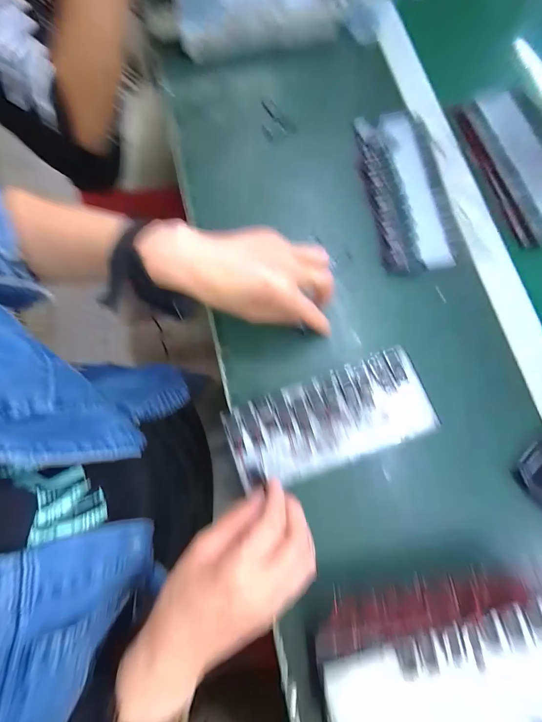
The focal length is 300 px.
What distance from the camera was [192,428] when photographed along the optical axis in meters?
0.425

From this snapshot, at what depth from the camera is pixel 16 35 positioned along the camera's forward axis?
1.180 feet

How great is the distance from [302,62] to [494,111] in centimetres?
28.3

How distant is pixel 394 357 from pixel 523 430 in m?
0.150

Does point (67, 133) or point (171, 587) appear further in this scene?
point (67, 133)

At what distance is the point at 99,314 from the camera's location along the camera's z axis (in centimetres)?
99.7

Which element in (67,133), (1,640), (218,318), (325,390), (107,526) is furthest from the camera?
(67,133)

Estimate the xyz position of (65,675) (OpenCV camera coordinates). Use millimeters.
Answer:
(-109, 167, 160)

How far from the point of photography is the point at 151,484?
1.270 feet

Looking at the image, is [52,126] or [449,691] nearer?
[449,691]

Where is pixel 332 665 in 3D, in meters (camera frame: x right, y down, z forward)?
(0.044, 0.219, 0.217)

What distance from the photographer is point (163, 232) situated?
0.840ft

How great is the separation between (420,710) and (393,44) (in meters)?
0.756

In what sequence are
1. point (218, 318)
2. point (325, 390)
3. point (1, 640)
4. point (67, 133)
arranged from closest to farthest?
1. point (1, 640)
2. point (325, 390)
3. point (218, 318)
4. point (67, 133)

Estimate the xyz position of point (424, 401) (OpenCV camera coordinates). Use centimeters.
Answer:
(15.1, 4.0, 29.8)

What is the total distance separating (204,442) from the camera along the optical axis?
16.71 inches

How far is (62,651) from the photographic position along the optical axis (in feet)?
0.528

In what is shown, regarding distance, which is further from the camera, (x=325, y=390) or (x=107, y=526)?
(x=325, y=390)

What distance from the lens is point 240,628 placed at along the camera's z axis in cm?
21.3

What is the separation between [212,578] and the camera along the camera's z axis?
214 mm

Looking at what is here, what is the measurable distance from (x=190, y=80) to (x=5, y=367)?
0.486 metres

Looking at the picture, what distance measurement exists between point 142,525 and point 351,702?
20.8 centimetres

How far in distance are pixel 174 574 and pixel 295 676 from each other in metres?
0.148
